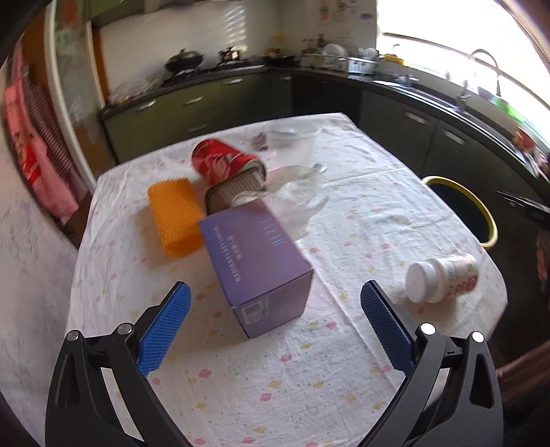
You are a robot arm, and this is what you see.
Prompt: Depth to the spot at pixel column 225, row 258, please. Answer in a sentence.
Response: The camera's distance to the spot at pixel column 225, row 258 comes out to 13.1cm.

Prompt: Compute the depth of the spot at pixel column 191, row 70 in camera coordinates. Answer in a sentence.
Response: Looking through the camera, the spot at pixel column 191, row 70 is about 123.2cm away.

Prompt: depth from camera for the spot at pixel column 168, row 279
Answer in a sentence.
Response: From the viewpoint of this photo, the spot at pixel column 168, row 279 is 20.5cm away.

Prompt: More than 30cm between the camera and the spot at pixel column 377, row 342? True or false?
Response: False.

Prompt: Which sits closer to the camera, the spot at pixel column 145, row 344 or the spot at pixel column 344, row 290, in this frame? Answer in a sentence.
Response: The nearer to the camera, of the spot at pixel column 145, row 344 and the spot at pixel column 344, row 290, is the spot at pixel column 145, row 344.

Prompt: Distance, the spot at pixel column 191, row 70 to the spot at pixel column 377, row 342? Answer in a sentence.
Response: The direct distance between the spot at pixel column 191, row 70 and the spot at pixel column 377, row 342 works out to 186.5cm.

